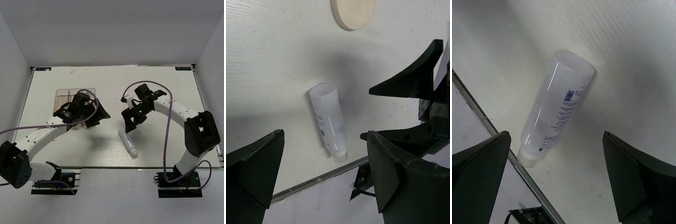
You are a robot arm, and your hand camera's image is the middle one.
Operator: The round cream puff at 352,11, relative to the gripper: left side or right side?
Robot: Right.
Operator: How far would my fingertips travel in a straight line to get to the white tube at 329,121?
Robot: 15.4 centimetres.
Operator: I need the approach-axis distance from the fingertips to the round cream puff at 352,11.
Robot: 21.7 centimetres.
